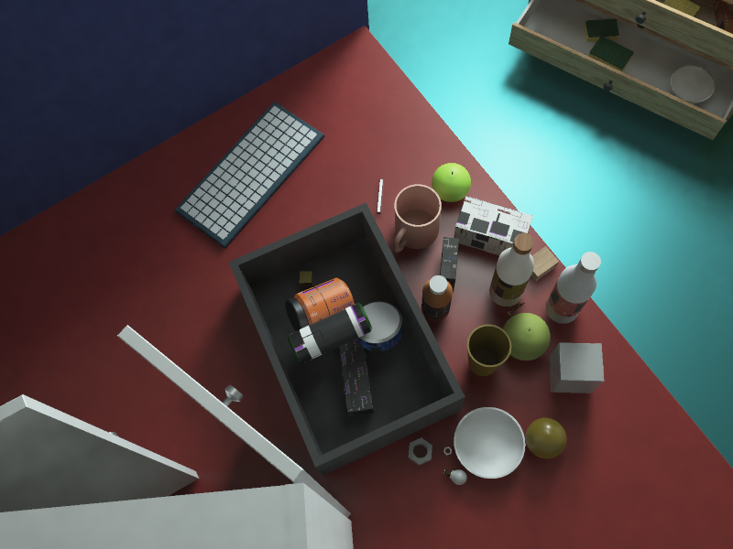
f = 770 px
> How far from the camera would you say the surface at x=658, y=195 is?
2.36m or so.
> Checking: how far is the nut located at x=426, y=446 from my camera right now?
The camera is 1.30m from the nut located at x=426, y=446.
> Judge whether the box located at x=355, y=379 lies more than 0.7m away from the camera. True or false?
true
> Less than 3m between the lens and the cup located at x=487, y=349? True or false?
true
